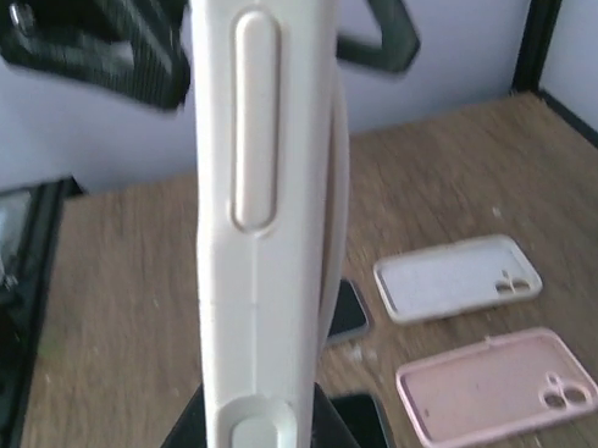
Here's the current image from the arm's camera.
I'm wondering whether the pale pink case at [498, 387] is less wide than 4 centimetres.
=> no
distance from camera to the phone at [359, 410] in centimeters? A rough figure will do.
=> 41 centimetres
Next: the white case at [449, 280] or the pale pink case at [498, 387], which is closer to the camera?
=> the pale pink case
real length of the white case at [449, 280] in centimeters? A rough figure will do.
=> 16 centimetres
